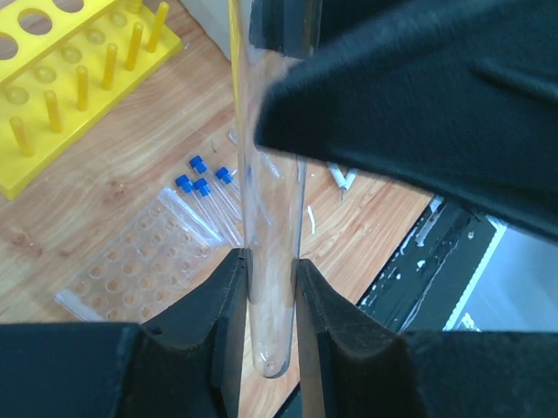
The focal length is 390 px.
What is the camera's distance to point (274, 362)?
15.1cm

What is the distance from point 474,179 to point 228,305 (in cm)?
6.1

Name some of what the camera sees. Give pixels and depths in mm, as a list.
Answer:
- yellow rack (66, 120): 350 mm
- test tube (273, 218): 105 mm

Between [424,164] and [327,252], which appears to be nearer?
[424,164]

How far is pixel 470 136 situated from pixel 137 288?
0.347 m

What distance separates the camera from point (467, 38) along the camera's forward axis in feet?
0.177

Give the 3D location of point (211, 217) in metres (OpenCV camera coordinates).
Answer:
(-0.070, 0.009, 0.402)

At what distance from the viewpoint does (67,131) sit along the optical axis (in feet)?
1.141

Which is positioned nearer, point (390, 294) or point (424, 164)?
point (424, 164)

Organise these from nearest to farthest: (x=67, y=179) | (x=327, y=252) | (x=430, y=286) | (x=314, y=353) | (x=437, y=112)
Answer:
1. (x=437, y=112)
2. (x=314, y=353)
3. (x=67, y=179)
4. (x=327, y=252)
5. (x=430, y=286)

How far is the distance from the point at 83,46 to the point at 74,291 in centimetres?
23.2

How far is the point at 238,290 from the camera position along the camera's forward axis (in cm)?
11.7

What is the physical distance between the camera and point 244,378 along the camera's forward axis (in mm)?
387

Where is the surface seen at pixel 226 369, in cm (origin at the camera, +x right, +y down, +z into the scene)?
(-1.3, 3.9, 9.2)

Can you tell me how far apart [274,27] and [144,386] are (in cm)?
6.7

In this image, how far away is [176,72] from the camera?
0.422 metres

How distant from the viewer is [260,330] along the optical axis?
139 mm

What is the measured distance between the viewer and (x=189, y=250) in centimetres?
38.6
